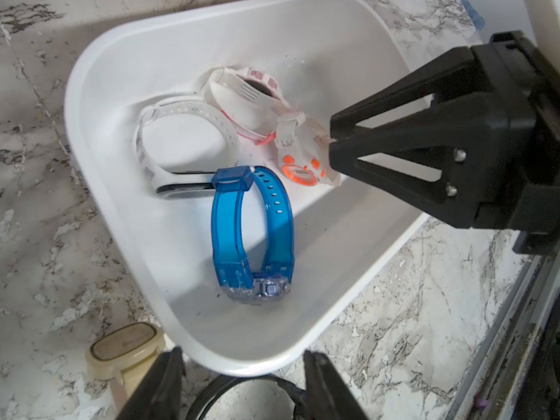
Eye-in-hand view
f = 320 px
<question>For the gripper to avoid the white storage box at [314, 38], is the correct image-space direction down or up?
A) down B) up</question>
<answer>A) down</answer>
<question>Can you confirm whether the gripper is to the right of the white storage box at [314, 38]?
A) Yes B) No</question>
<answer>B) No</answer>
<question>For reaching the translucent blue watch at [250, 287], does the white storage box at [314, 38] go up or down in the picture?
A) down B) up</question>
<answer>A) down</answer>
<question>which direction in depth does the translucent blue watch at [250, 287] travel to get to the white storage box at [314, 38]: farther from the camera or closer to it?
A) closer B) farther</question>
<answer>B) farther</answer>
